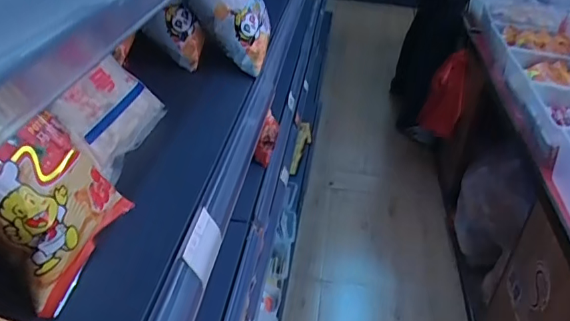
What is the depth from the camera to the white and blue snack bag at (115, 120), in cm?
55.3
